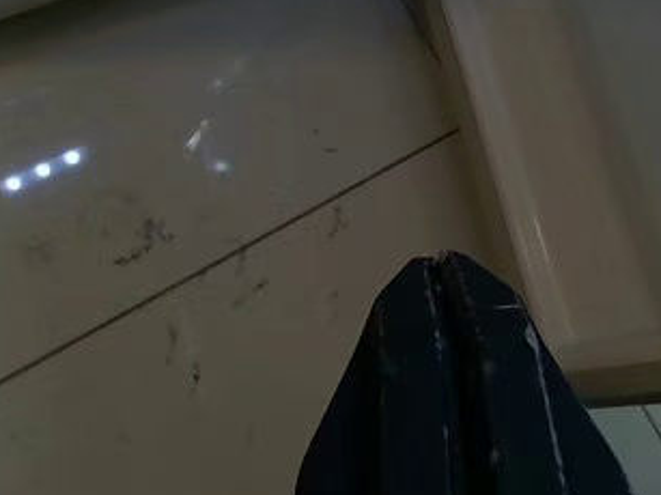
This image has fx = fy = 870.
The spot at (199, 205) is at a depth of 77.9 centimetres.
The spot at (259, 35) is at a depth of 82.4 centimetres.
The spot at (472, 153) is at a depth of 86.2 centimetres.
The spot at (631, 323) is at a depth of 68.3 centimetres.
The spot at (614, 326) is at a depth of 71.2 centimetres.
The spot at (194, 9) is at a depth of 80.8 centimetres.
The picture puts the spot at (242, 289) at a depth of 77.8 centimetres.
